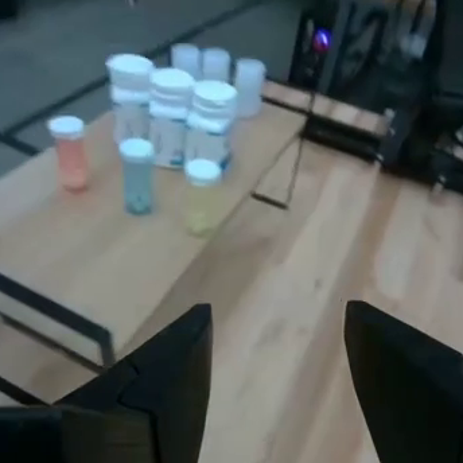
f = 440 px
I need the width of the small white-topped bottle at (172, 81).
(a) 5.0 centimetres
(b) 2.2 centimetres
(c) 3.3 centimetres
c
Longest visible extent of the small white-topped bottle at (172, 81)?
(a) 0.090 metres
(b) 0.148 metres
a
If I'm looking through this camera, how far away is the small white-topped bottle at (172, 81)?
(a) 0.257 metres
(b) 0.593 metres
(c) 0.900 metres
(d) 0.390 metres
d
